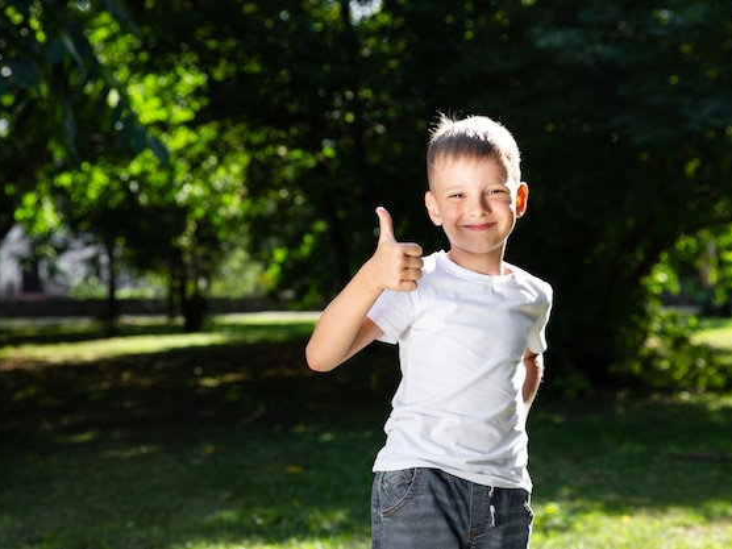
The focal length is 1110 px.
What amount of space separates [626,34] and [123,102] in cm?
598

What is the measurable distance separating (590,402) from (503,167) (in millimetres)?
11399

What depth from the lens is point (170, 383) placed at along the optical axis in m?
16.6

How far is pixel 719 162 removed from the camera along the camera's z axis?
498 inches

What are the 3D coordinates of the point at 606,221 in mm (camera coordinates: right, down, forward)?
(2599, -570, 12053)

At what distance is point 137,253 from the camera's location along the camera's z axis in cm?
2596

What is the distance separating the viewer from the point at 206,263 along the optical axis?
29.4m

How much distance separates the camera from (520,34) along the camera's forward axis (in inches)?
494

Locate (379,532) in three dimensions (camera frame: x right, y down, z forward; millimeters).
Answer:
(36, 677, 2920)

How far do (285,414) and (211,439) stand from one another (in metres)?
2.10

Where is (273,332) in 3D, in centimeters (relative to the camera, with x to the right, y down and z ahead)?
(-250, 156, 2998)

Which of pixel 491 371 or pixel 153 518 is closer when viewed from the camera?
pixel 491 371

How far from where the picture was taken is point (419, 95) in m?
12.3

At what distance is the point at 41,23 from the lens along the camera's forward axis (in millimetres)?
7405

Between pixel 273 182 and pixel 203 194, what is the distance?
5274mm

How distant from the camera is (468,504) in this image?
2891 millimetres

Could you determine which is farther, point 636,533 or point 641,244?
point 641,244

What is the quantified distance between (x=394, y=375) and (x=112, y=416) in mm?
4613

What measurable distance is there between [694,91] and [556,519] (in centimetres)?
544

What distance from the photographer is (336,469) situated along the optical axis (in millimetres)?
9070

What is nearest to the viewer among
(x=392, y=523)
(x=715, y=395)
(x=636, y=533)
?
(x=392, y=523)

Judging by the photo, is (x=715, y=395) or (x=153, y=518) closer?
(x=153, y=518)

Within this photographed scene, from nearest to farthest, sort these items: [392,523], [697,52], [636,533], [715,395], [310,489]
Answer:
[392,523]
[636,533]
[310,489]
[697,52]
[715,395]
